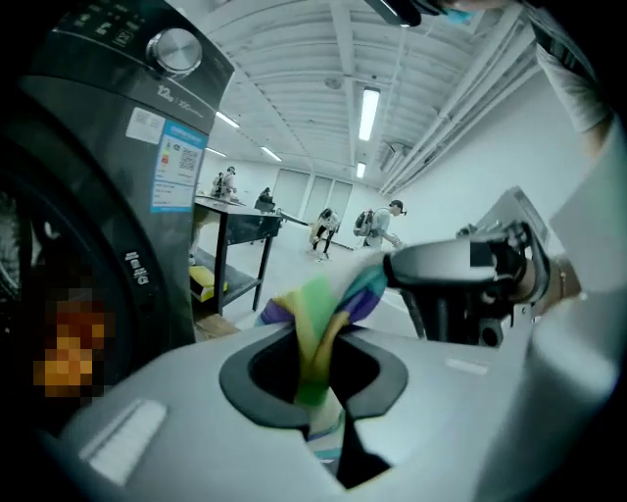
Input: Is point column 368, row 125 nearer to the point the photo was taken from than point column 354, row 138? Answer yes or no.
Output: Yes
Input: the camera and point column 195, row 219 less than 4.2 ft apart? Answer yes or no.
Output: Yes
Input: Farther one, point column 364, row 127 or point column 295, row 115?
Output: Point column 295, row 115
